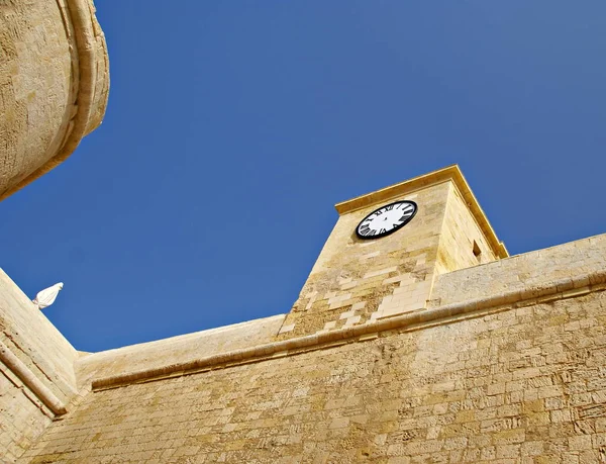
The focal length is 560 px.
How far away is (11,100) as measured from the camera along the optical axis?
3.04 m

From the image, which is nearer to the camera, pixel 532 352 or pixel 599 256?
pixel 532 352

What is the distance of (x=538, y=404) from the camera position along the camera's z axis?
408cm

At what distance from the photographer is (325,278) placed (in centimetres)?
816

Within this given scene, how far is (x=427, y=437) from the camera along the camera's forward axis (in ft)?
14.1

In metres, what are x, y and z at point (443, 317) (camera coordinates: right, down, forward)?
(1.40, 0.86, 5.60)

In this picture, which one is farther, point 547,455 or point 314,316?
point 314,316

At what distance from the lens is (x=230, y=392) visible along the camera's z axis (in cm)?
611

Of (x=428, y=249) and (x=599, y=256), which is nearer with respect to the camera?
(x=599, y=256)

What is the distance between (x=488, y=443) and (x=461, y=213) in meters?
5.83

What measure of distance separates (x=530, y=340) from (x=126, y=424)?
4.47 metres

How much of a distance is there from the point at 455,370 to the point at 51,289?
31.0 ft

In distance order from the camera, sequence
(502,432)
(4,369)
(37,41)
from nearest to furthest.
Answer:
(37,41), (502,432), (4,369)

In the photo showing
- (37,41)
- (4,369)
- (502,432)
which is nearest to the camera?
(37,41)

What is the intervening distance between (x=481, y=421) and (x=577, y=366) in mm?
848

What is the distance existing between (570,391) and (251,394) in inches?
123

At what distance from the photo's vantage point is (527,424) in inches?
156

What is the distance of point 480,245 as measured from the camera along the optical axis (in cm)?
974

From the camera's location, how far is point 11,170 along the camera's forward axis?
327cm

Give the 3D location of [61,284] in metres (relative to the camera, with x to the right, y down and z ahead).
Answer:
(-5.17, 1.12, 12.01)

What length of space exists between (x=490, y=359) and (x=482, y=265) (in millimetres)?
2112

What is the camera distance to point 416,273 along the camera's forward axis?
280 inches

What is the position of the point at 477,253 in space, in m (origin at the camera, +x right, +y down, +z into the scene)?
(2.96, 0.36, 9.55)
